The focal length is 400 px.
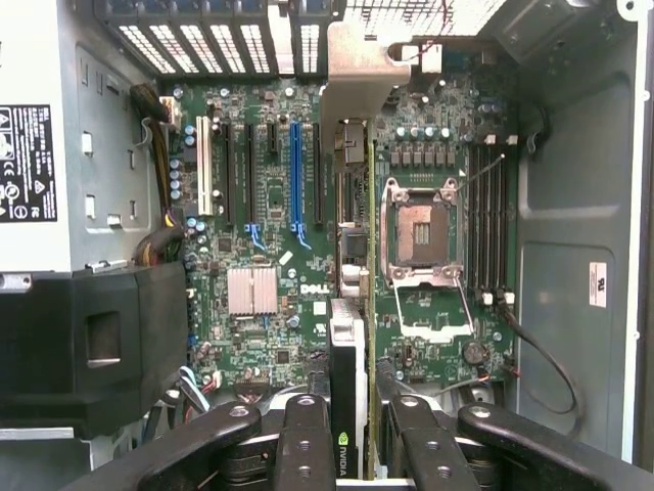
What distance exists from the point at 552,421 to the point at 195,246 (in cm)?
34.0

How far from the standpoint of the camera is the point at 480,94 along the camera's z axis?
371mm

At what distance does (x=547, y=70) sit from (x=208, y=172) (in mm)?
296

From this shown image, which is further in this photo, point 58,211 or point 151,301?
point 151,301

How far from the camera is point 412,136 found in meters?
0.364

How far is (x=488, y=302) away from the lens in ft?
1.195

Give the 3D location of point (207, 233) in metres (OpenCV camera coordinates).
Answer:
(-0.108, -0.015, 0.369)

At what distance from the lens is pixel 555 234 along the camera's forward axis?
32.3cm

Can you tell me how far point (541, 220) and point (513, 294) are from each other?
0.075m

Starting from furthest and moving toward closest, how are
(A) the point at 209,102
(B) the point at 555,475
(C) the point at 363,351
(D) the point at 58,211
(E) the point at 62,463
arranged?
(A) the point at 209,102 → (E) the point at 62,463 → (D) the point at 58,211 → (C) the point at 363,351 → (B) the point at 555,475

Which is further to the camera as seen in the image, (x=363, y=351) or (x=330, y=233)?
(x=330, y=233)

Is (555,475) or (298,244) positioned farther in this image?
(298,244)

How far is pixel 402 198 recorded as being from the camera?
1.211 ft

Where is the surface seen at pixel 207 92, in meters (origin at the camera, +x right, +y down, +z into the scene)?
(-0.107, -0.143, 0.362)

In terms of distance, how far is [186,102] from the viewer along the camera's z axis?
0.361 metres

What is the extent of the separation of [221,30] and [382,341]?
0.287 meters

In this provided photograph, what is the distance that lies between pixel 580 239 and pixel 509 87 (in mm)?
165

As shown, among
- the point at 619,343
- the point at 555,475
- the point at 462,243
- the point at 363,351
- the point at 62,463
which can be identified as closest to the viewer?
the point at 555,475

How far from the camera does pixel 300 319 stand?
37.6 centimetres

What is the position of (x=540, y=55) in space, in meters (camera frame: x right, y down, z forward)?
(0.164, -0.149, 0.305)

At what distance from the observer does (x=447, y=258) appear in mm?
376

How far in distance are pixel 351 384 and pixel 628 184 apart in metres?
0.230

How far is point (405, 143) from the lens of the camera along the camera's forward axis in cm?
37.0
